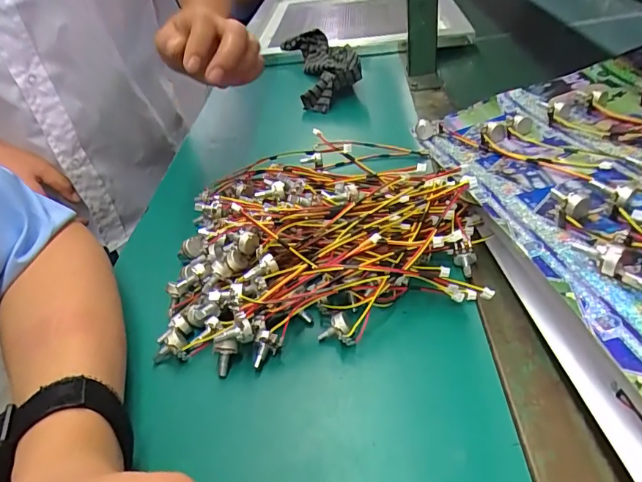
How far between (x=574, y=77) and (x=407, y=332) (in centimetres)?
30.7

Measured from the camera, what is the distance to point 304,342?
1.077 ft

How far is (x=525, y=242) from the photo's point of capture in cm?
27.6

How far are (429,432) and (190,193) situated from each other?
1.646ft

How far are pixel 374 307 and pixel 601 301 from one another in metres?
0.143

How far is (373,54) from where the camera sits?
29.65 inches

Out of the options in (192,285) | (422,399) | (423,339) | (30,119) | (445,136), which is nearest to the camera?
(422,399)

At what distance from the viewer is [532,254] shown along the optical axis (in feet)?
0.877

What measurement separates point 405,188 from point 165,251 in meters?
0.452

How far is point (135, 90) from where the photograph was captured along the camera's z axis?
59.4cm

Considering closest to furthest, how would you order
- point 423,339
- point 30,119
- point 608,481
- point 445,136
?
point 608,481 < point 423,339 < point 445,136 < point 30,119

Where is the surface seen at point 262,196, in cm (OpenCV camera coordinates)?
(-4.9, -3.8, 38.4)

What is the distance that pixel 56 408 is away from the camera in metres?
0.220

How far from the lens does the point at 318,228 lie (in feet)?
1.119

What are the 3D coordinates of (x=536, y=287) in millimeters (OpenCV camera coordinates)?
(129, 28, 274)

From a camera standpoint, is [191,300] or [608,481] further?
[191,300]

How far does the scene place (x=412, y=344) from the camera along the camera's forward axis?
312mm

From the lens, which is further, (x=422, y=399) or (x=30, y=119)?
(x=30, y=119)

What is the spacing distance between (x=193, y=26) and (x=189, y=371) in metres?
0.262

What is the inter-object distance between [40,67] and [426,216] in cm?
43.1

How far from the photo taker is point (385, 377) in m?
0.293

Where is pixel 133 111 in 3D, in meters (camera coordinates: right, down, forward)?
(-0.237, -0.165, 0.579)

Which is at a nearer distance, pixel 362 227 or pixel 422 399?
pixel 422 399
